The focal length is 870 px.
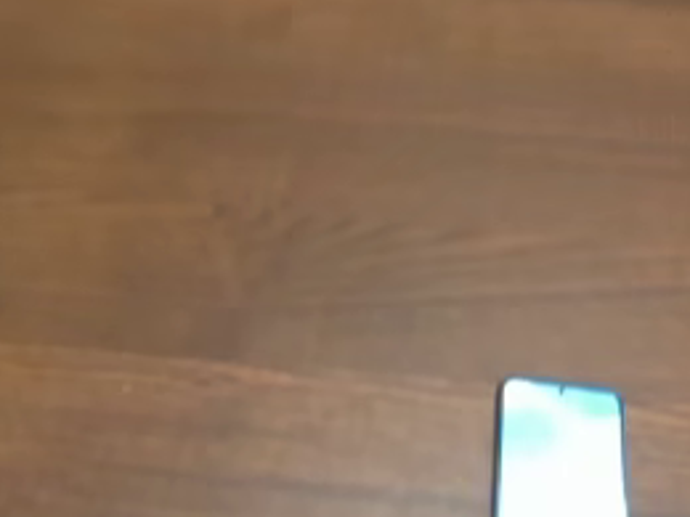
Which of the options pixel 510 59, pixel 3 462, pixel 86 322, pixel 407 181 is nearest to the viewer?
pixel 3 462

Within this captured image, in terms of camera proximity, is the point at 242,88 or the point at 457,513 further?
the point at 242,88

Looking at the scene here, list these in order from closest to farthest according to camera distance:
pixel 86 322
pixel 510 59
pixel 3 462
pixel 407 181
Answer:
pixel 3 462, pixel 86 322, pixel 407 181, pixel 510 59

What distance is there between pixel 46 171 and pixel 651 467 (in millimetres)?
456

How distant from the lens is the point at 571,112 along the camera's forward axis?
2.226 ft

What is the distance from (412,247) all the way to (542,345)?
0.361ft

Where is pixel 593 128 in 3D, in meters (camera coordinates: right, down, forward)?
(0.188, -0.099, 0.672)

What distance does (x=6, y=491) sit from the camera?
1.635 feet

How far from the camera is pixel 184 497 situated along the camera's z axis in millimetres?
504

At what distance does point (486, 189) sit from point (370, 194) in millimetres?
85

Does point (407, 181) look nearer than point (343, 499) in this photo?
No

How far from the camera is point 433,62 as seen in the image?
0.698 m

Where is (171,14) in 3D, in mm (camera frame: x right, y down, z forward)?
(-145, -202, 710)

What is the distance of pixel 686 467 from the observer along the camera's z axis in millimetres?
534

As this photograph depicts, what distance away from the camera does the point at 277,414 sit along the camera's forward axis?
53.5cm

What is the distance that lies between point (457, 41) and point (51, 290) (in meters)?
0.377

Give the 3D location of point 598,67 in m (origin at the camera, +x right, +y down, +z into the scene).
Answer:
(0.202, -0.153, 0.706)

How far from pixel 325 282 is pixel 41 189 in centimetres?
21.7

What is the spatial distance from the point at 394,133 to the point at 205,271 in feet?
0.598

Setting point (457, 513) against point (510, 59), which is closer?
point (457, 513)

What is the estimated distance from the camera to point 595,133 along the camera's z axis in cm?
66.9

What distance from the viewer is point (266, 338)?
562 millimetres

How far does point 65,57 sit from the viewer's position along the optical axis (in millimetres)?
679
